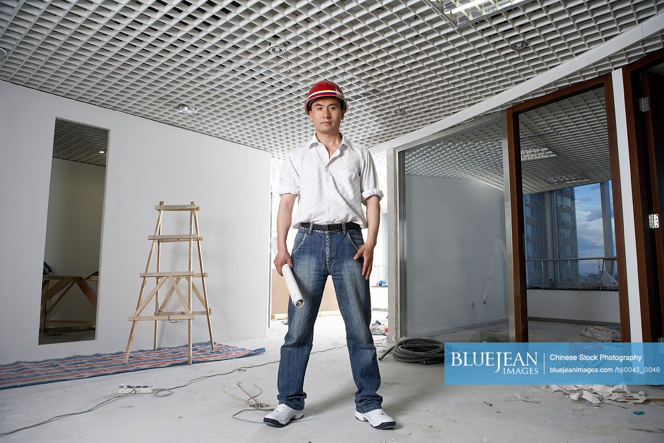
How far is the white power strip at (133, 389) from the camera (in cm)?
267.4
